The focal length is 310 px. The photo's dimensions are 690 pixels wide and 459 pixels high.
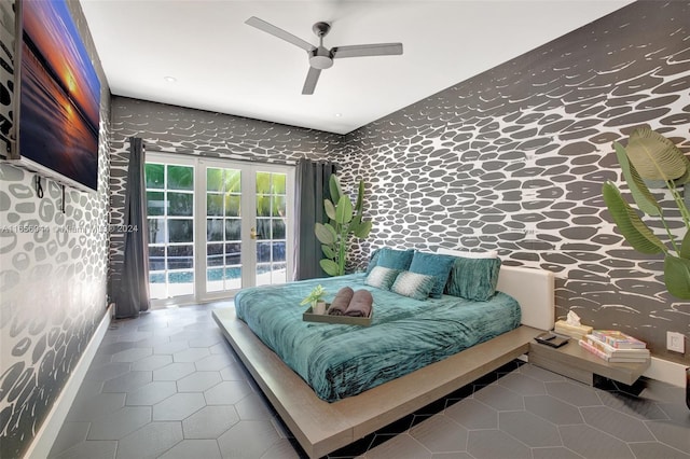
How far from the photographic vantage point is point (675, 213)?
218 cm

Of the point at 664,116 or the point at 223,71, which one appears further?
the point at 223,71

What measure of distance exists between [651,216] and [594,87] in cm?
115

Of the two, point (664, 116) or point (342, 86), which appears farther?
point (342, 86)

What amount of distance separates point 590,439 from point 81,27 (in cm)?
435

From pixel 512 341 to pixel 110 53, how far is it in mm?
4466

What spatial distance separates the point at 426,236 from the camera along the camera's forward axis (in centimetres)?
409

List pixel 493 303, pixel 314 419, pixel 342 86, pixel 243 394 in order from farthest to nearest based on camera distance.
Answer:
pixel 342 86 → pixel 493 303 → pixel 243 394 → pixel 314 419

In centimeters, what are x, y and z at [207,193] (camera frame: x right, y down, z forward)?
(-203, -53, 450)

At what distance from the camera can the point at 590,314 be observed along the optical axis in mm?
2609

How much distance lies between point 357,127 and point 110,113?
11.3 ft

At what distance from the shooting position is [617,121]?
2.45m

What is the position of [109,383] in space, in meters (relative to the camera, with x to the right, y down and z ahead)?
(-1.75, 1.14, 2.27)

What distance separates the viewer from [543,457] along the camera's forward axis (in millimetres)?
1573

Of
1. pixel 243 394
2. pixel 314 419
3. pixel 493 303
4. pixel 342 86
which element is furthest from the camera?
pixel 342 86

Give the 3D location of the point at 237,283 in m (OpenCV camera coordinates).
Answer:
(-1.68, 0.85, 4.79)

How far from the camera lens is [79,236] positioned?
2.35 meters

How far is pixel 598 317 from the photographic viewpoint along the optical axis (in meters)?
2.56

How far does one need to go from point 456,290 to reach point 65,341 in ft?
10.2

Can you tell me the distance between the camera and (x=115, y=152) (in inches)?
151

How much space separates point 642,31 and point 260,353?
379 cm

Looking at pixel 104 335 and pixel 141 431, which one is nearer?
pixel 141 431

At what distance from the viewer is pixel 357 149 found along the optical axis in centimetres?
527
